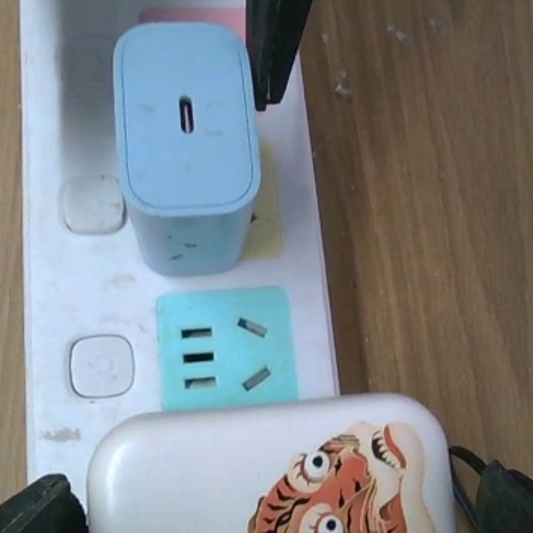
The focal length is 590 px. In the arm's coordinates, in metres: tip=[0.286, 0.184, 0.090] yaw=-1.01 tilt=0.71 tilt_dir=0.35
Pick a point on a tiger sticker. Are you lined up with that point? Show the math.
Tiger sticker: pixel (277, 527)
Where the gripper would land if lowered straight down: (282, 506)
Error right in the image ≈ -0.002 m
Error up in the image ≈ -0.001 m
Image right, in the arm's axes = (cos(yaw), sin(yaw)) = (cos(-1.01), sin(-1.01)) = (0.532, -0.847)
Image up, in the arm's axes = (-sin(yaw), cos(yaw)) = (0.847, 0.532)
Move = error right * image right + error up * image up = -0.002 * (0.532, -0.847) + (-0.001) * (0.847, 0.532) = (-0.002, 0.001) m
New position = tip + move = (0.286, 0.184) + (-0.002, 0.001) = (0.284, 0.185) m
Distance to move = sqrt((-0.002)^2 + 0.001^2) = 0.002 m
Lined up (within 0.02 m)? 0.002 < 0.02, so yes
